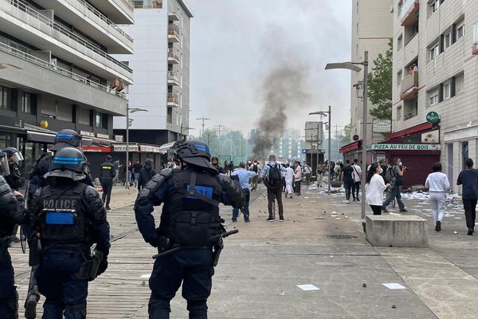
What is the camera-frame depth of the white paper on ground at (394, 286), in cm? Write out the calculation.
Opposite edges: (382, 284), (406, 288)
Physical span across the view ≈ 31.0 cm
Apparent span = √((406 - 382)² + (288 - 284)²) = 24 px
Focal length ≈ 480 px
Distance from the camera = focal length × physical span / apparent span = 480 × 31.0 / 24 = 620.0 cm
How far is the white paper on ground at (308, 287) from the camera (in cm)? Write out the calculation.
Opposite edges: (298, 287), (318, 287)
Physical span across the view ≈ 25.4 cm
Apparent span = 318 - 298 = 20 px
Distance from the camera = focal length × physical span / apparent span = 480 × 25.4 / 20 = 609.6 cm
